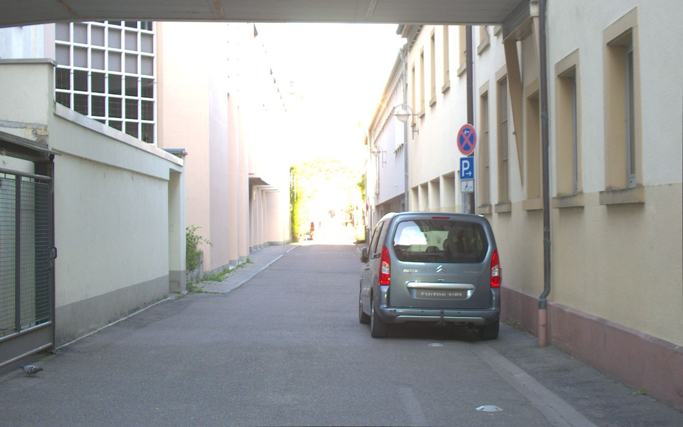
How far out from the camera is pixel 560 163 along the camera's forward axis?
15456mm

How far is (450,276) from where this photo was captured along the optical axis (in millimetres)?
16613

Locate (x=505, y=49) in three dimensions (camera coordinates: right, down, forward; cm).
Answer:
(283, -269, 2074)

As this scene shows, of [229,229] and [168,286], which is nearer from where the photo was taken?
[168,286]

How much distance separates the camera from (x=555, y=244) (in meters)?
15.4

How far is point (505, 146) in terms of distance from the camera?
20760 millimetres

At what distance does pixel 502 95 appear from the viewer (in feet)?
69.7

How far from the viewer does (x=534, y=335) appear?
57.5 feet

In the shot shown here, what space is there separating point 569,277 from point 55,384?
6494 millimetres

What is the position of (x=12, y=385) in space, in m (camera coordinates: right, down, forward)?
(-3.21, 1.72, 12.01)

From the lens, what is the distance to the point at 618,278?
40.3 feet

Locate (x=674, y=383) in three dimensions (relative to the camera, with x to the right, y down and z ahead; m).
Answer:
(2.76, 1.42, 10.01)

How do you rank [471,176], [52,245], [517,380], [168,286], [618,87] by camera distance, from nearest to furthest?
[618,87] → [517,380] → [52,245] → [168,286] → [471,176]

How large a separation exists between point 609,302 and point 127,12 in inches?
309

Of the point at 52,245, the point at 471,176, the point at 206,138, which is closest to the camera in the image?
the point at 52,245

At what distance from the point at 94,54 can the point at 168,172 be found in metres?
8.92

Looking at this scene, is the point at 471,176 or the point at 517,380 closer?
the point at 517,380

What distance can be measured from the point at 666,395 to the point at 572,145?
4.97 meters

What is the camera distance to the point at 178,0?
1568 centimetres

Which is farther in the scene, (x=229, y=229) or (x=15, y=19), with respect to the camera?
(x=229, y=229)

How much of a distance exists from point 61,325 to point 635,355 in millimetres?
6620

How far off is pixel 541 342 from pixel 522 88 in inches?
146

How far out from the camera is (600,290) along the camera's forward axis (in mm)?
13242
